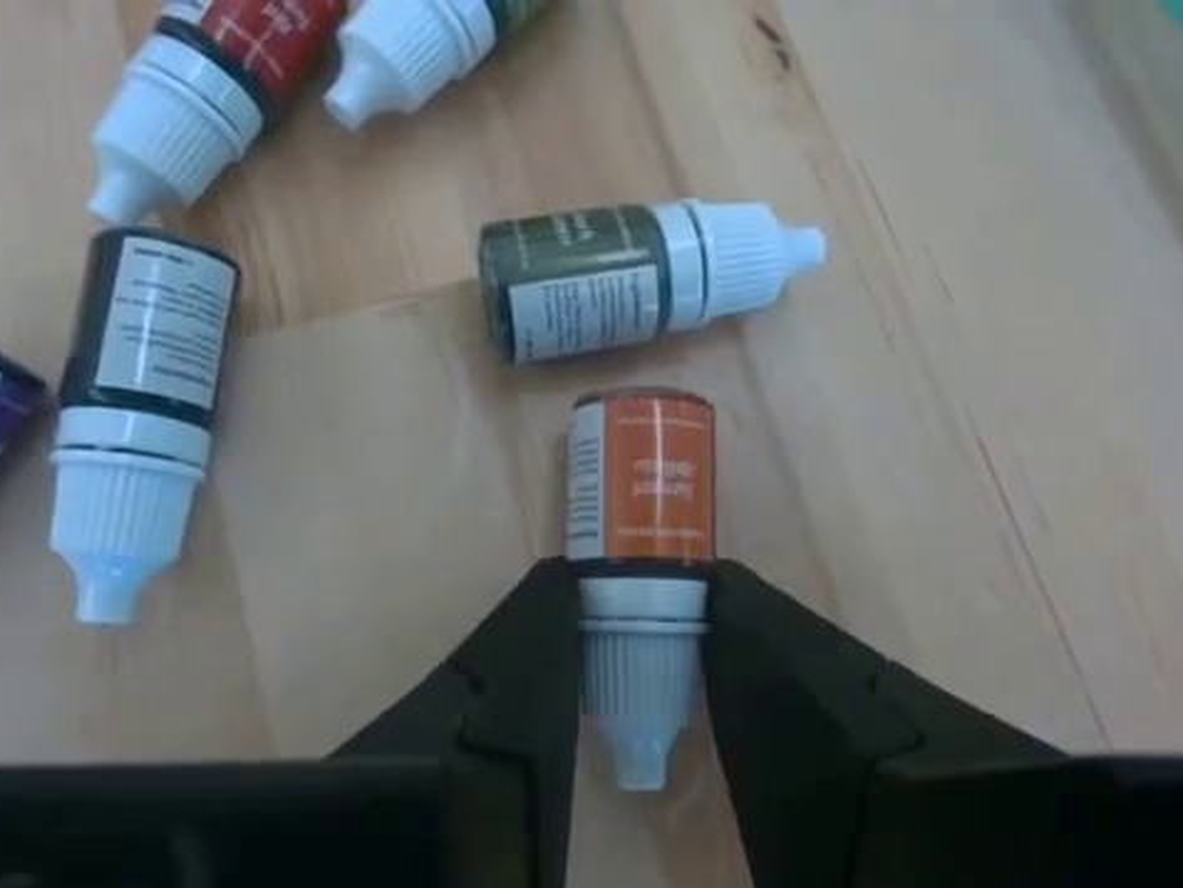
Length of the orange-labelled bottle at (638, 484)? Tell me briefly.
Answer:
Approximately 4.9 centimetres.
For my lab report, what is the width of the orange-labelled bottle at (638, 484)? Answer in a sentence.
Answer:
My estimate is 1.5 centimetres.
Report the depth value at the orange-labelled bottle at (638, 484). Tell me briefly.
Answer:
Looks like 9.8 centimetres.
